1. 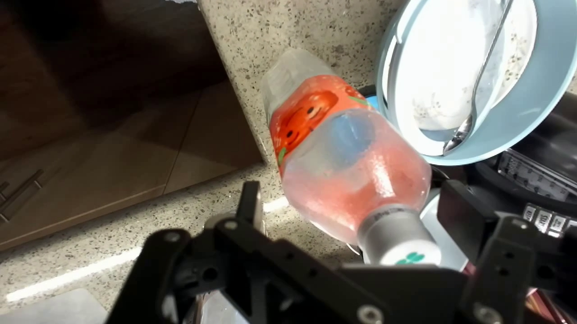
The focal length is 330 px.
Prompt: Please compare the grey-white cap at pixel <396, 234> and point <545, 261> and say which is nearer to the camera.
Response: point <545, 261>

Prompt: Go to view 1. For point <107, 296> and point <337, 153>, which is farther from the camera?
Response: point <107, 296>

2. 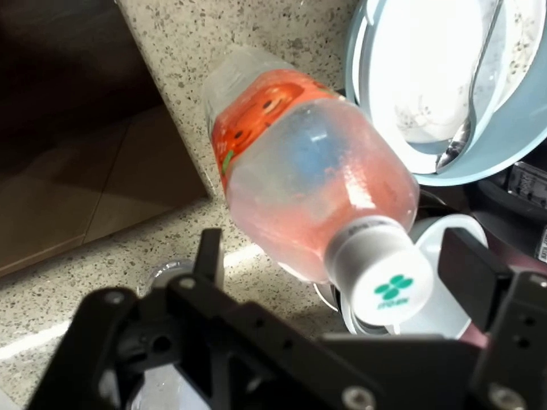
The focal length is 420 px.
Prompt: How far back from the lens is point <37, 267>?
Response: approximately 45.0cm

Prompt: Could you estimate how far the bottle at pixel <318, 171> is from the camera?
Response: approximately 16.4cm

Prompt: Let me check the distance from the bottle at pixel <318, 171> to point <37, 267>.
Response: approximately 40.7cm

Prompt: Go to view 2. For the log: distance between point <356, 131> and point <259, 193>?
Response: approximately 4.7cm

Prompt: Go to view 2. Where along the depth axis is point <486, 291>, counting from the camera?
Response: approximately 13.4cm

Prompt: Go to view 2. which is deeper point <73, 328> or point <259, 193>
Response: point <259, 193>

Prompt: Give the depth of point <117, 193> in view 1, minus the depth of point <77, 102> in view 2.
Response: -55.5cm

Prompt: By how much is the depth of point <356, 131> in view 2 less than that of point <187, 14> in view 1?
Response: 94.2cm

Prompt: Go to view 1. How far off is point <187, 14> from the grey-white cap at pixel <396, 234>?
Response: approximately 117.3cm

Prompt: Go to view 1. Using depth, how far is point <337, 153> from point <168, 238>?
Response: approximately 10.1cm

